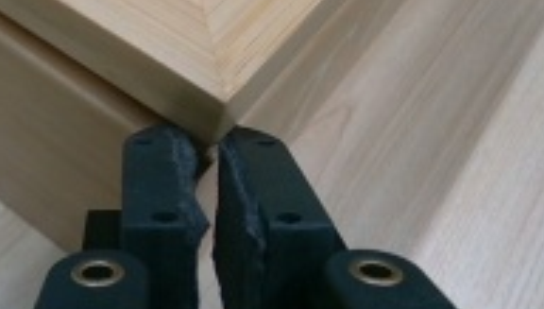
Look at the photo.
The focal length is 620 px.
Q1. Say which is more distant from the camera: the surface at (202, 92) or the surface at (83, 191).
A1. The surface at (83, 191) is further away.

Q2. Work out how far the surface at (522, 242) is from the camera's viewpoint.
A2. Somewhere near 20.9 centimeters.

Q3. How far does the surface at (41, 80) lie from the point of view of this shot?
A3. Somewhere near 10.2 centimeters.

